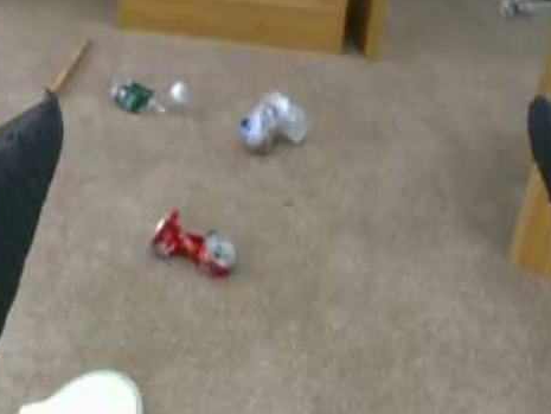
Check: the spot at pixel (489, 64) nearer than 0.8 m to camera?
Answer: No
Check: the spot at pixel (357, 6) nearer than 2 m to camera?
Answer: Yes
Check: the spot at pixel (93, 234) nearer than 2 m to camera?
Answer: Yes
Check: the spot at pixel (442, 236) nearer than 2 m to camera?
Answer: Yes
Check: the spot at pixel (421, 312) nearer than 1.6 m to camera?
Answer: Yes
